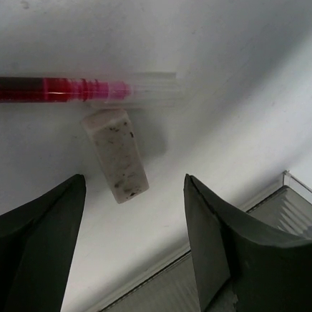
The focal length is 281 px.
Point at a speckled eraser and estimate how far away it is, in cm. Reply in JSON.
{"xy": [117, 156], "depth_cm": 13.8}
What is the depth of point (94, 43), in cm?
11.2
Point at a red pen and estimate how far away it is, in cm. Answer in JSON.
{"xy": [52, 88], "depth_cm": 10.9}
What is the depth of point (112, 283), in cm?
22.4
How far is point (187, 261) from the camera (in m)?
0.233
